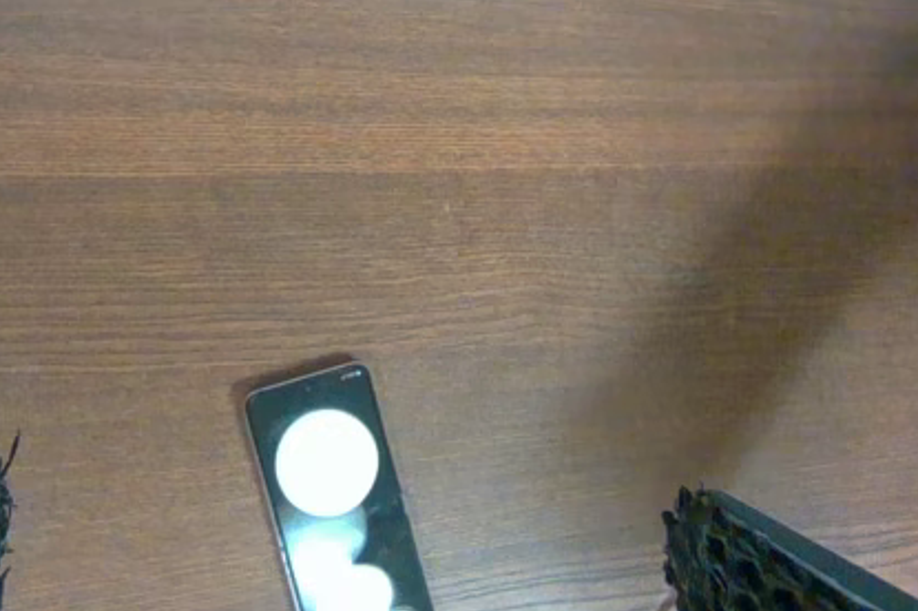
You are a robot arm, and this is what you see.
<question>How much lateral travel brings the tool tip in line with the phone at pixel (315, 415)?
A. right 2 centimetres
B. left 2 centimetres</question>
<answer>B</answer>
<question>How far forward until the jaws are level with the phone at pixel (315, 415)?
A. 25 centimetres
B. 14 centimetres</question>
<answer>A</answer>
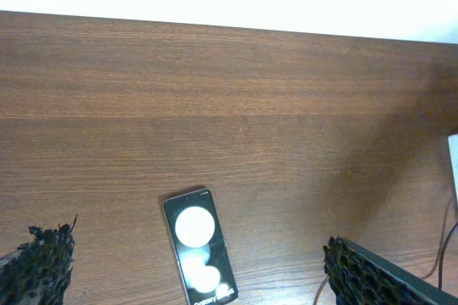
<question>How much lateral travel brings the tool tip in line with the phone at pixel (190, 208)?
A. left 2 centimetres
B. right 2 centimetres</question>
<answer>A</answer>
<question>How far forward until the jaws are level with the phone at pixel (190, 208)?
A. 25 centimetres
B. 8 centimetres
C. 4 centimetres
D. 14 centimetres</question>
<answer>A</answer>
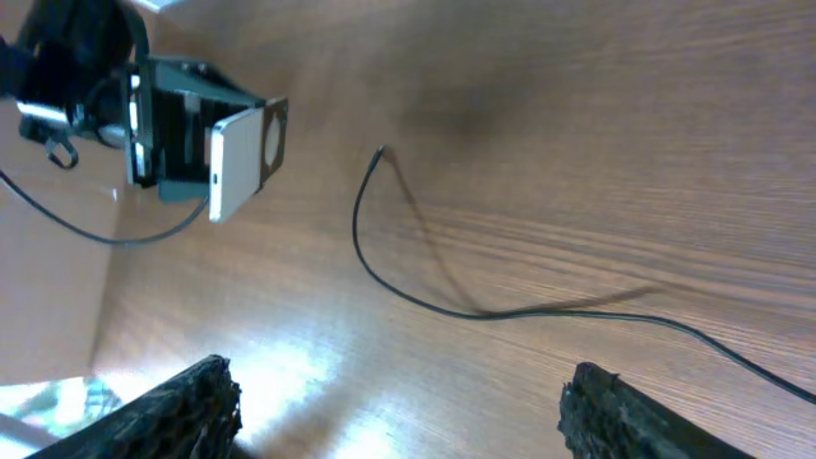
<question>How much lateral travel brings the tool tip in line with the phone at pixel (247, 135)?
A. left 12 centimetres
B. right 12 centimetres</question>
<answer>A</answer>
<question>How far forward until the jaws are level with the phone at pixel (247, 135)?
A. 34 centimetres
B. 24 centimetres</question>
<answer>B</answer>
